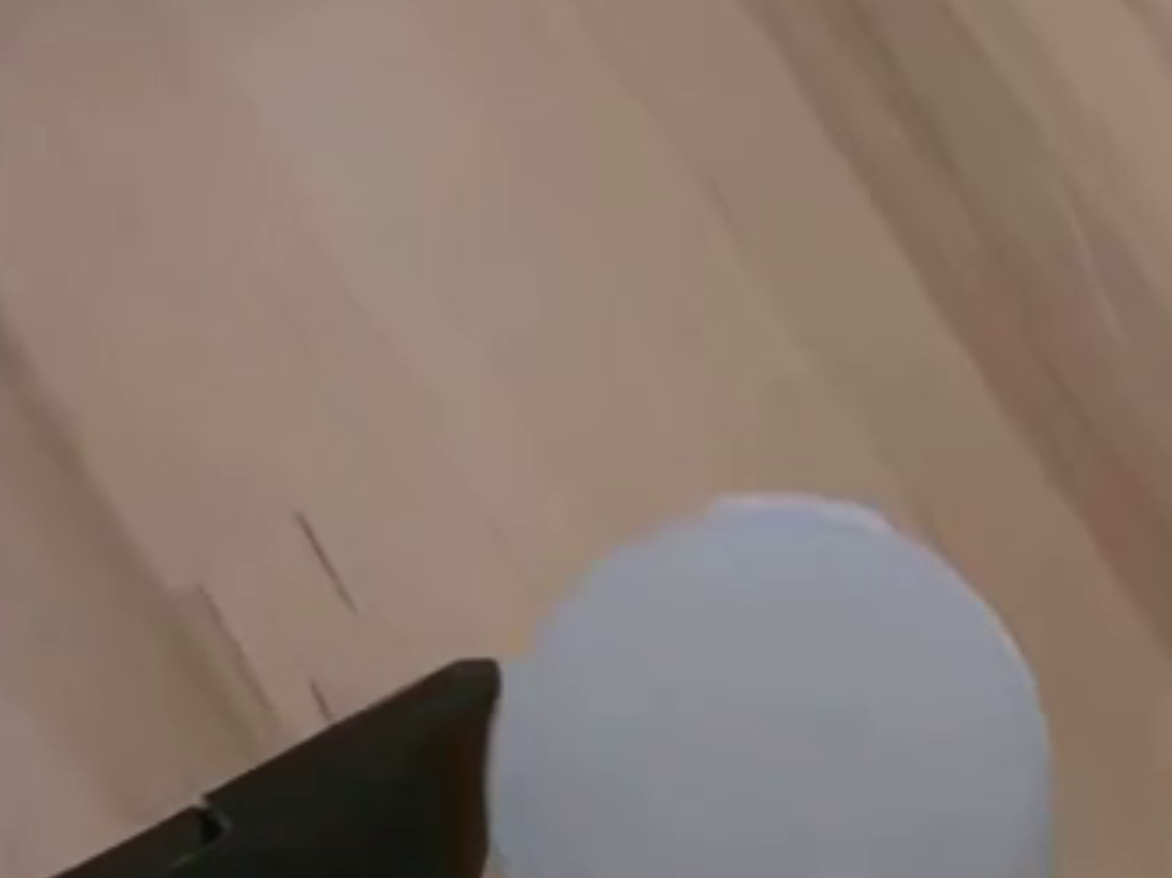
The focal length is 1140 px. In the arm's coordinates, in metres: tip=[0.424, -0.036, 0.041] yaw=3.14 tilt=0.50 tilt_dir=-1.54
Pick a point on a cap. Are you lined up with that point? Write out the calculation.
Cap: pixel (778, 771)
Going straight down, the gripper lands at: (855, 703)
Offset right in the picture ≈ -0.008 m
Offset up in the picture ≈ -0.004 m
Picture right, in the arm's axes = (cos(yaw), sin(yaw)) = (cos(3.14), sin(3.14)) = (-1.000, 0.002)
Picture up, in the arm's axes = (-sin(yaw), cos(yaw)) = (-0.002, -1.000)
Move = offset right · picture right + offset up · picture up = -0.008 · (-1.000, 0.002) + (-0.004) · (-0.002, -1.000) = (0.008, 0.004) m
Target = tip + move = (0.424, -0.036) + (0.008, 0.004) = (0.432, -0.032) m
Distance to move = √(0.008² + 0.004²) = 0.009 m
Lined up (within 0.02 m)? 0.009 < 0.02, so yes
